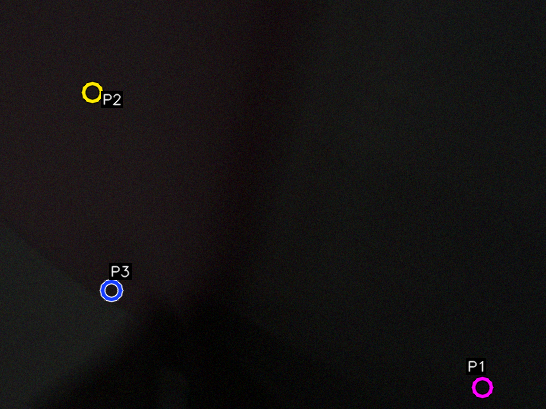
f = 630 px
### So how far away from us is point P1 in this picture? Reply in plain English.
I'd estimate 10.3 cm.

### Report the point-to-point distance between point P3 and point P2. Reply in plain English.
My estimate is 5.0 cm.

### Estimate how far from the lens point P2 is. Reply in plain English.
Around 13.9 cm.

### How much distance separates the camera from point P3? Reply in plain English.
Looks like 15.7 cm.

